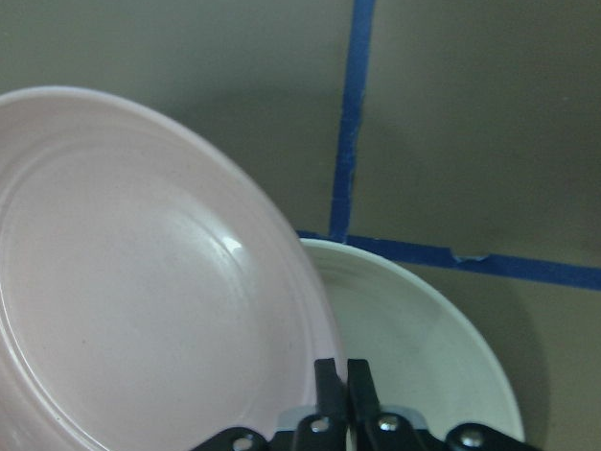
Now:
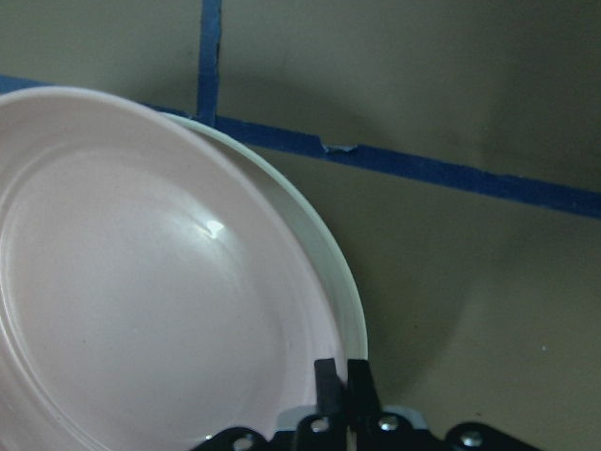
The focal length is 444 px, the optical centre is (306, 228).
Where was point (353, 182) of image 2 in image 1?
[486, 288]
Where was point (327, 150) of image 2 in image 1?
[458, 260]
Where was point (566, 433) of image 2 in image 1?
out of view
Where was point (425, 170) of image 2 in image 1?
[556, 274]
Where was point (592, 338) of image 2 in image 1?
out of view
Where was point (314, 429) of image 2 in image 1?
on the gripper
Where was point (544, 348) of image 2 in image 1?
out of view
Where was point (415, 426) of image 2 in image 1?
on the gripper
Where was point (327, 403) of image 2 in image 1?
on the gripper
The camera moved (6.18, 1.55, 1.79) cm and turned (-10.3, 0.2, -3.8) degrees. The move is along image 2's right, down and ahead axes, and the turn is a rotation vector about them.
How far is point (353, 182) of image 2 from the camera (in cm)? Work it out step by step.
Match in image 1: (486, 288)
Lens distortion: small
Corrected for the turn = (486, 288) rotated by (10.3, -0.2, 3.8) degrees = (481, 219)
Disparity in x = 481 - 353 = 128 px
Pixels from centre = 481 - 306 = 175 px
Depth = (focal length × move right - pixels from centre × move ahead) / disparity = (444 × 6.18 - 175 × 1.79) / 128 = (2743.92 - 313.25) / 128 = 2430.67 / 128 = 19.0 cm
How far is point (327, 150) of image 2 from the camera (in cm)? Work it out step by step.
Match in image 1: (458, 260)
Lens distortion: small
Corrected for the turn = (458, 260) rotated by (10.3, -0.2, 3.8) degrees = (457, 190)
Disparity in x = 457 - 327 = 130 px
Pixels from centre = 457 - 306 = 151 px
Depth = (focal length × move right - pixels from centre × move ahead) / disparity = (444 × 6.18 - 151 × 1.79) / 130 = (2743.92 - 270.29) / 130 = 2473.63 / 130 = 19.0 cm
